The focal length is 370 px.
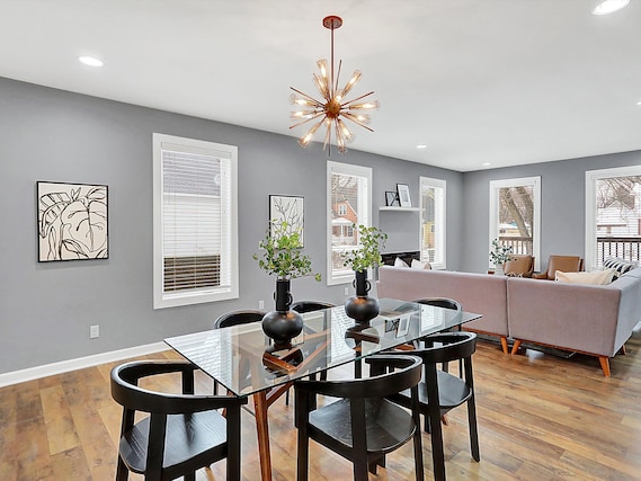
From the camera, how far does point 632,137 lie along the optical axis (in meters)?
5.10

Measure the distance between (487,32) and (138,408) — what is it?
9.20 ft

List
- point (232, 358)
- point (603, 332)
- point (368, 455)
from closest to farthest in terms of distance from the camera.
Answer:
point (368, 455), point (232, 358), point (603, 332)

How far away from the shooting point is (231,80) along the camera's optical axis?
3.19 metres

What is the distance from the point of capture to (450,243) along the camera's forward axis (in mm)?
7849

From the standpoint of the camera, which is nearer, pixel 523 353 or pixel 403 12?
pixel 403 12

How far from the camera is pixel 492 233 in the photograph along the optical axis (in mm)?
7731

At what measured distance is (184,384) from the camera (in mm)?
1782

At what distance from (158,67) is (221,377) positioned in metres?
2.51

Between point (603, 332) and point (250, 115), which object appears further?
point (250, 115)

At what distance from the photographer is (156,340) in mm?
3929

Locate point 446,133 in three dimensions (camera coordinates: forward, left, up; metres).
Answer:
(4.93, -1.68, 1.43)

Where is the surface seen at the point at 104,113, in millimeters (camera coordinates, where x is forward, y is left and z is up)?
(3596, 2078, 1225)

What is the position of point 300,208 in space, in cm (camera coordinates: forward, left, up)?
(509, 28, 43)

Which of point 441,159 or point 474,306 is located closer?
point 474,306

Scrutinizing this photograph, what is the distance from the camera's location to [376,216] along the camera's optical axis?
623cm

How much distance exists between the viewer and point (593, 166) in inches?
249

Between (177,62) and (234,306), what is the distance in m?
2.72

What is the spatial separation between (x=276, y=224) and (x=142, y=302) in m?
1.68

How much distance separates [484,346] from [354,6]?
3580 millimetres

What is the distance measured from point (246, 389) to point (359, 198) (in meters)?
4.88

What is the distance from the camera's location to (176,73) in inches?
120

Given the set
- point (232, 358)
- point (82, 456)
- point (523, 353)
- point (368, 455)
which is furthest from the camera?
point (523, 353)
